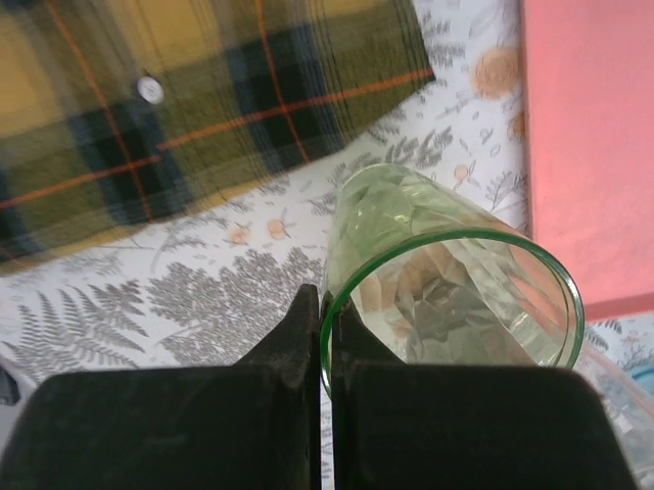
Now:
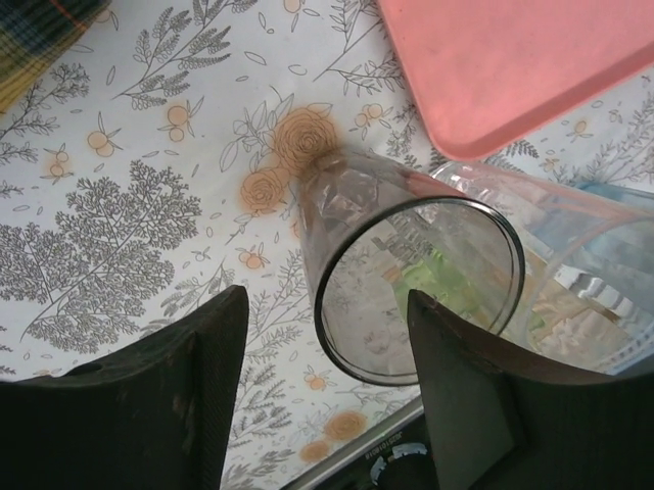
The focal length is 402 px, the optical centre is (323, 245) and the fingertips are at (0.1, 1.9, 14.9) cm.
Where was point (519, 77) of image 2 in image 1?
[627, 269]
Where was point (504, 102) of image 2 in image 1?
[606, 285]
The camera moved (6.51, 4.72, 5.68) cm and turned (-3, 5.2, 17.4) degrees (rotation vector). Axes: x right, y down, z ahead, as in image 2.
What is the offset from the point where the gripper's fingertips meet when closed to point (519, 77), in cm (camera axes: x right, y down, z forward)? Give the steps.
Same point in image 1: (627, 269)
Lens distortion: small
Without the rotation = (627, 269) rotated by (3, -5.2, -17.4) degrees = (565, 166)
Disparity in y = 166 - 77 = 89 px
Pixels from centre = 166 - 245 = -79 px
Depth = (focal length · move down - pixels from centre · move ahead) / disparity = (402 · 4.72 - (-79) · 5.68) / 89 = (1897.44 - (-448.72)) / 89 = 2346.16 / 89 = 26.4 cm
Right of the camera ≈ 13.1 cm
Down from the camera ≈ -11.2 cm
From the fingertips = (right, down, depth) - fingertips = (13.1, -11.2, 26.4) - (0.1, 1.9, 14.9) = (13.0, -13.1, 11.5) cm
Between the fingers? no
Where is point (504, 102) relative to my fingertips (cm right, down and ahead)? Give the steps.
Same point in image 1: (606, 285)
Lens distortion: small
Without the rotation = (606, 285) rotated by (3, -5.2, -17.4) degrees = (551, 186)
Disparity in y = 186 - 102 = 84 px
Pixels from centre = 186 - 245 = -59 px
Depth = (focal length · move down - pixels from centre · move ahead) / disparity = (402 · 4.72 - (-59) · 5.68) / 84 = (1897.44 - (-335.12)) / 84 = 2232.56 / 84 = 26.6 cm
Right of the camera ≈ 12.2 cm
Down from the camera ≈ -9.6 cm
From the fingertips = (right, down, depth) - fingertips = (12.2, -9.6, 26.6) - (0.1, 1.9, 14.9) = (12.1, -11.5, 11.7) cm
Between the fingers? no
